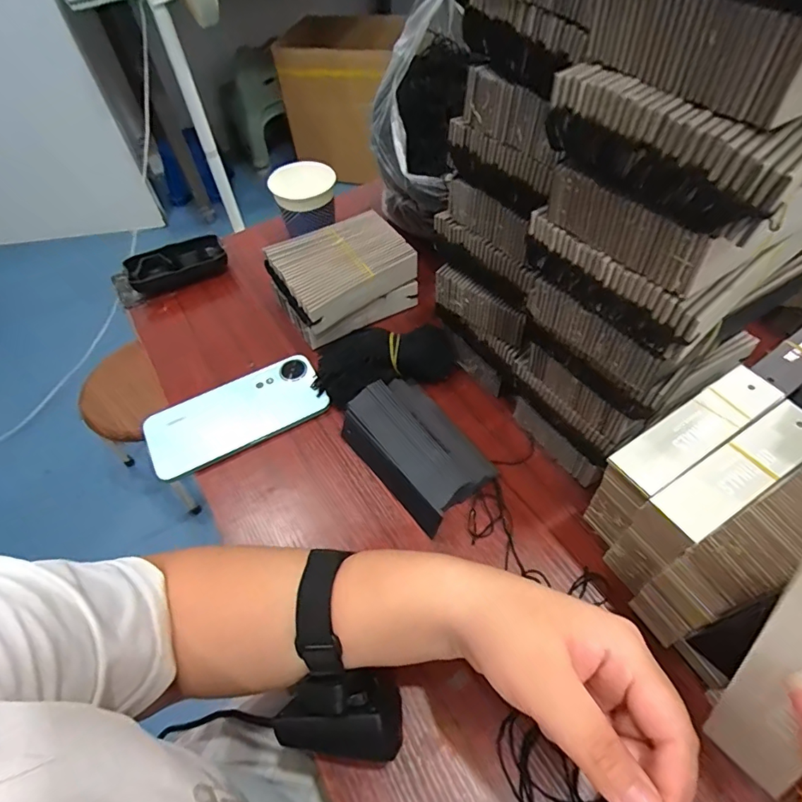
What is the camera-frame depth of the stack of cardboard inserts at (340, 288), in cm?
50.9
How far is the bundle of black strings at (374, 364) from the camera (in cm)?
45.1
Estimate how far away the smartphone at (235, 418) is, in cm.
44.9
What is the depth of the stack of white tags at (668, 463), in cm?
34.6
